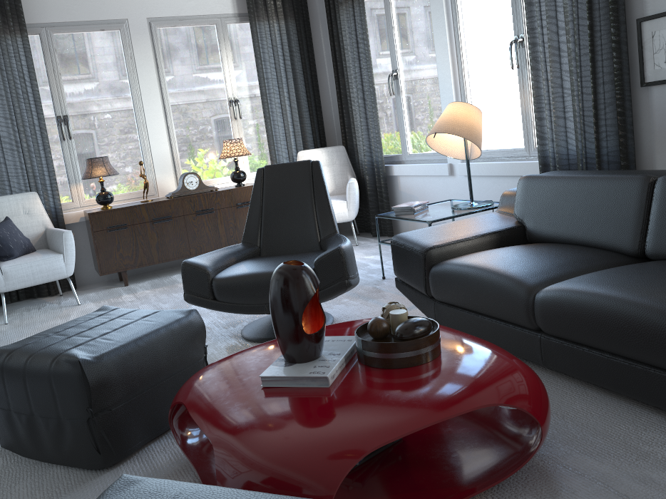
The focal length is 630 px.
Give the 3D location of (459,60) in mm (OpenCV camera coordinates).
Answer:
(871, -1303, 4310)

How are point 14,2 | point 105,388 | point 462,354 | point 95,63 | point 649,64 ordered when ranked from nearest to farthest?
point 462,354 → point 105,388 → point 649,64 → point 14,2 → point 95,63

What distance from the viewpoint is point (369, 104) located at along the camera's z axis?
5.24 metres

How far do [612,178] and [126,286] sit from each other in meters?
3.59

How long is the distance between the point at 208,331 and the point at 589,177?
202 centimetres

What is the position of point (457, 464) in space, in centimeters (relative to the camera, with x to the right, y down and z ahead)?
(34, 58, 175)

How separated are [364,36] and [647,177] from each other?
3.17 m

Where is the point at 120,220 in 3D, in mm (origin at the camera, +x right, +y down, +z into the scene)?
(-1604, -219, 4755)

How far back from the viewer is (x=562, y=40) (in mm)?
3365

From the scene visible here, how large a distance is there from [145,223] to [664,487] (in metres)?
4.06

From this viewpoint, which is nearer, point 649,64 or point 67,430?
point 67,430

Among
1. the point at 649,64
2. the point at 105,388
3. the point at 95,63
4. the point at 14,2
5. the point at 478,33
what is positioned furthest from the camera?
the point at 95,63

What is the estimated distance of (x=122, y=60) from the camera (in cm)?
511

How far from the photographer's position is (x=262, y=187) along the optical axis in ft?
11.5

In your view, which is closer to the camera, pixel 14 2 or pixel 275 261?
pixel 275 261

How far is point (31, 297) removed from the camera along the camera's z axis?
16.1ft

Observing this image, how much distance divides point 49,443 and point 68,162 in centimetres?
342

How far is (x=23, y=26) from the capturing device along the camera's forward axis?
4635 millimetres

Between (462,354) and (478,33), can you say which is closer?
(462,354)

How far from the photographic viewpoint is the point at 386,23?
5.06m

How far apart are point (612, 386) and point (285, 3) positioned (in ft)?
15.0

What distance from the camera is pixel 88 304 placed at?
443 cm

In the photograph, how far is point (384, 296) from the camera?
357cm
